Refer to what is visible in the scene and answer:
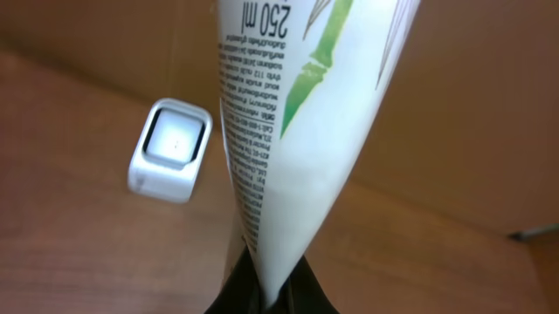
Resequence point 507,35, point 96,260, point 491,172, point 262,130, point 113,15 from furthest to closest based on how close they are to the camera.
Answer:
1. point 491,172
2. point 113,15
3. point 96,260
4. point 507,35
5. point 262,130

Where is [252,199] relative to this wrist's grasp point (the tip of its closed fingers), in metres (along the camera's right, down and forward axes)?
(-0.006, -0.024, -0.025)

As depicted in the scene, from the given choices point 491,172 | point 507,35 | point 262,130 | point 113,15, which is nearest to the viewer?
point 262,130

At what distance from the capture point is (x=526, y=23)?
30.3 cm

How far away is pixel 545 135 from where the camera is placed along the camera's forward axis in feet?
1.373

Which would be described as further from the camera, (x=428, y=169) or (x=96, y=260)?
(x=428, y=169)

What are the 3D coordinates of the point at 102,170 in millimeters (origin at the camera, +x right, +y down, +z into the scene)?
(-258, 22, 417)

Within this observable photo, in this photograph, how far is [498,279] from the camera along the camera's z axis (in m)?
0.568

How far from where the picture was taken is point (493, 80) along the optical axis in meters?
0.365

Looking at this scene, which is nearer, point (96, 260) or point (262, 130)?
point (262, 130)

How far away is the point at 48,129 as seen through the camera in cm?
42.1

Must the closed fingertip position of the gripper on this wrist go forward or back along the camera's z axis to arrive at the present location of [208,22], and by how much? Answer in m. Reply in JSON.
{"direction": "forward", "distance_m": 0.277}

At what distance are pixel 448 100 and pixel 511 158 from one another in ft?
0.592

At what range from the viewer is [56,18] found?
0.412 meters

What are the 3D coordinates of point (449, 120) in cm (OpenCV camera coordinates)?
(26.3, -5.3, 43.0)

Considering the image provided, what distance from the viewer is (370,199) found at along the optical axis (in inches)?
22.11

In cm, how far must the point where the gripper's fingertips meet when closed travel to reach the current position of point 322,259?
39.9

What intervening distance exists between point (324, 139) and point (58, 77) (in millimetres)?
568

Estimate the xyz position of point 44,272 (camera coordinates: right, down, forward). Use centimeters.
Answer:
(-27.7, 14.0, 33.4)

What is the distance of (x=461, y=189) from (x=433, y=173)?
79 millimetres

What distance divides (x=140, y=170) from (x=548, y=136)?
1.946 ft

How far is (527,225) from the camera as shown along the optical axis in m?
0.610

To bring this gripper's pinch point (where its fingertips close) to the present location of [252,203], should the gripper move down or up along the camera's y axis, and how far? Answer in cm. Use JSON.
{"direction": "up", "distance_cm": 2.3}

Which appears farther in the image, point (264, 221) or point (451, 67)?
point (451, 67)

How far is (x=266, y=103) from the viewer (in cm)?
6.1

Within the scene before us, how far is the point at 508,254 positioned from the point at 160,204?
2.374 feet
